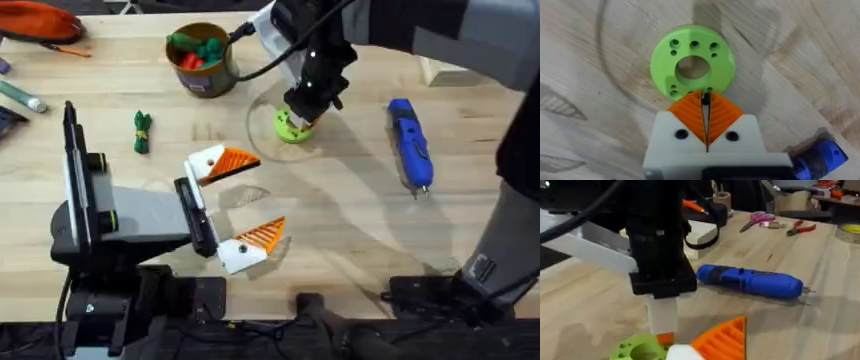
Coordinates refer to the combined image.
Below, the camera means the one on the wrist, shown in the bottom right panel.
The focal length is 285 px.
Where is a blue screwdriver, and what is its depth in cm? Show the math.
Pixel: (750, 280)
Endpoints: (752, 294), (755, 270)
Apparent size = √((755 - 752)² + (294 - 270)²) = 24 px
Physical size ≈ 4.7 cm
Depth = focal length × physical size / apparent size = 285 × 4.7 / 24 = 55.8 cm
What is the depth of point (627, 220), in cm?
26.6
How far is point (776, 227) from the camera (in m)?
0.88
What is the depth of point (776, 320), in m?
0.48
